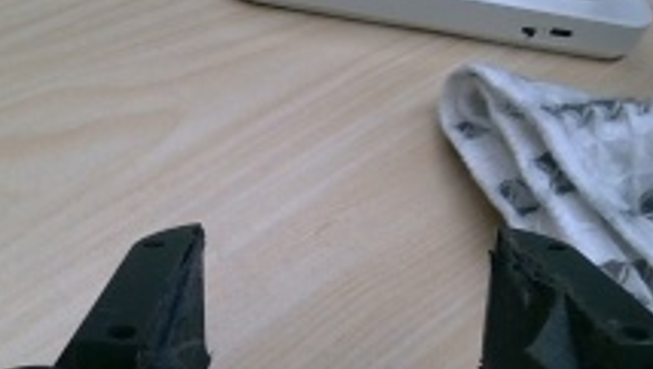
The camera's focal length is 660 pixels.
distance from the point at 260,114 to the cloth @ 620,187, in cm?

10.8 cm

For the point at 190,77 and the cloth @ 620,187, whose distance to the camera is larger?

The point at 190,77

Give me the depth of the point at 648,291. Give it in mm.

170 mm

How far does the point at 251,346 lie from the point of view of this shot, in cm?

15.8 cm

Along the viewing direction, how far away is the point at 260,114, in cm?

21.4 cm

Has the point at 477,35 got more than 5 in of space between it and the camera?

Yep

